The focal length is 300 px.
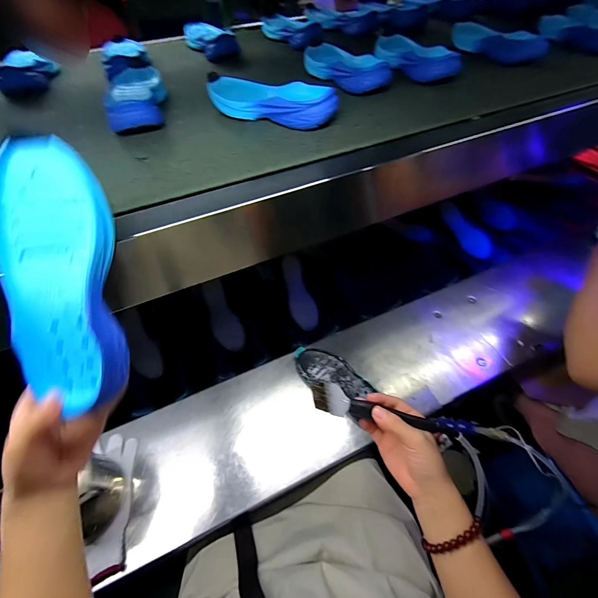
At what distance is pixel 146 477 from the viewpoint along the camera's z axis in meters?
0.539

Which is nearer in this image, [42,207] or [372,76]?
[42,207]

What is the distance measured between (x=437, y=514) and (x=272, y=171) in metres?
0.441

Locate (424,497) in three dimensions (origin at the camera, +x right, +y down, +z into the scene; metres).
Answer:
(0.134, 0.212, 0.317)

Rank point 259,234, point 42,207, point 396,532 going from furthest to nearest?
point 259,234 > point 396,532 > point 42,207

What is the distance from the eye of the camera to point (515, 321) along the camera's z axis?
766 mm

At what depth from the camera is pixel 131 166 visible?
39.7 cm

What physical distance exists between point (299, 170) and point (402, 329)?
0.487 m

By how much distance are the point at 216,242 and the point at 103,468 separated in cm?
50.2

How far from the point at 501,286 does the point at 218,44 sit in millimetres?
905

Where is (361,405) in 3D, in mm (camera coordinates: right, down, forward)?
(72, 123, 342)

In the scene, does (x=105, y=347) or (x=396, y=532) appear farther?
(x=396, y=532)

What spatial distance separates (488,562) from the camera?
286 mm

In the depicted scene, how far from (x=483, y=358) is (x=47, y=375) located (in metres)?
0.771

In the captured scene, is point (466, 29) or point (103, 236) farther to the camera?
point (466, 29)

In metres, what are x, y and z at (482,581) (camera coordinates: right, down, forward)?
(0.174, 0.268, 0.282)

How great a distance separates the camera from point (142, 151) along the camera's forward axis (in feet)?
1.422

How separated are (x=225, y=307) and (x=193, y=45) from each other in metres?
0.649

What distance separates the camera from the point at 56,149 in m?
0.241

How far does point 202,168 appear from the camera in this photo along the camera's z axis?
0.383 metres

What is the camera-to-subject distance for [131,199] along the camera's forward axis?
1.178ft

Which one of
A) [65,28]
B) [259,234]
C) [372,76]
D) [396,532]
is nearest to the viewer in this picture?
[396,532]

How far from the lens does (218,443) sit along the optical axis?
1.937ft
